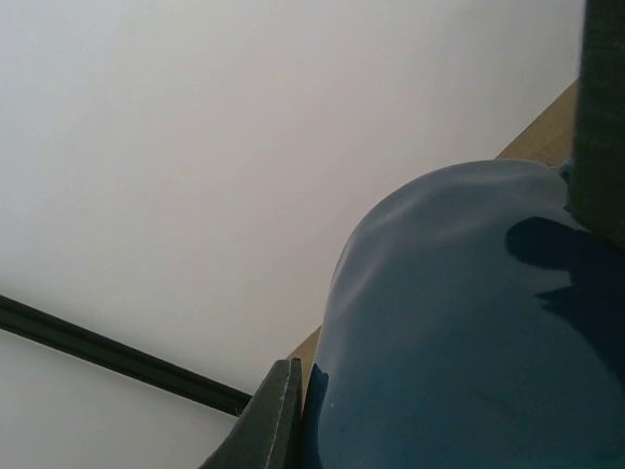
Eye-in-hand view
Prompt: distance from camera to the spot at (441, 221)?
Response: I'd say 85 mm.

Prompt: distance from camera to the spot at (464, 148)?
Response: I'd say 475 mm.

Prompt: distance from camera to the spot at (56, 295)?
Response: I'd say 581 mm.

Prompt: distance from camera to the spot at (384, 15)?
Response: I'd say 396 mm.

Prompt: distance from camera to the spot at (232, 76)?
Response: I'd say 423 mm.

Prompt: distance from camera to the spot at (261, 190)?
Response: I'd say 498 mm.

